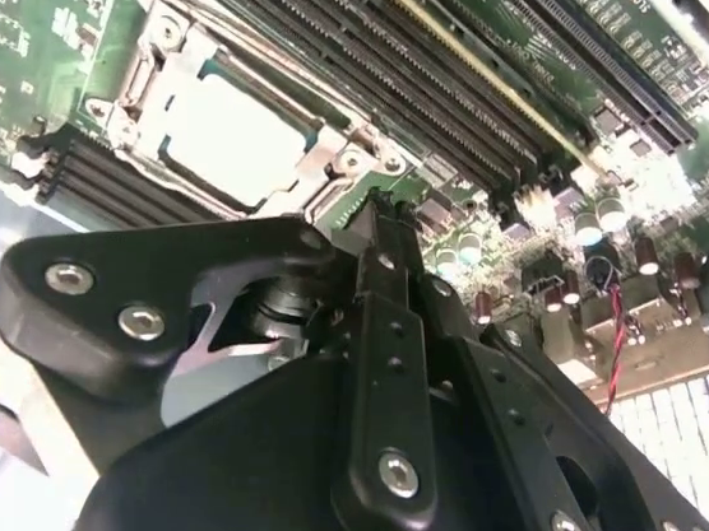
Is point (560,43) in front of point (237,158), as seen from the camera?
Yep.
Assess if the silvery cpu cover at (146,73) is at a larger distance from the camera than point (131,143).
Nope.
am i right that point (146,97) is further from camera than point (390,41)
Yep.
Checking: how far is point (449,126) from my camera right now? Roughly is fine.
Roughly 16 cm.
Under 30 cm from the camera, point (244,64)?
Yep.
